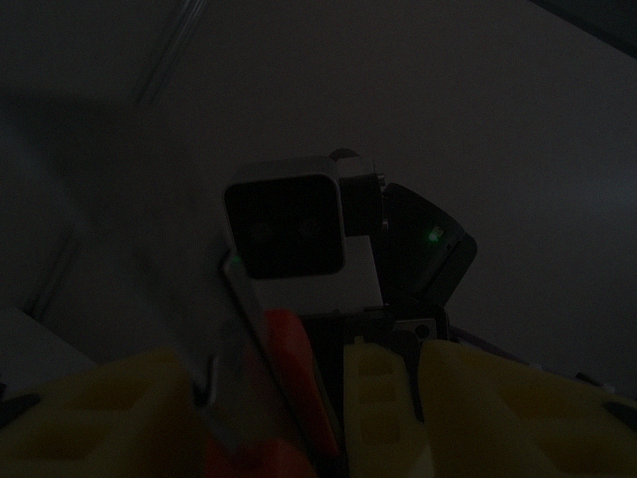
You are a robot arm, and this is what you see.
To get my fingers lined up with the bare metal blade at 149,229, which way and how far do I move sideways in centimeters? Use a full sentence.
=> The left/right displacement of the bare metal blade at 149,229 relative to the tool tip is 2.2 cm left.
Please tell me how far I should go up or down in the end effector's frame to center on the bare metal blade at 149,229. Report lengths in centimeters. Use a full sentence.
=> The up/down offset of the bare metal blade at 149,229 from the tool axis, in the gripper frame, is 4.9 cm up.
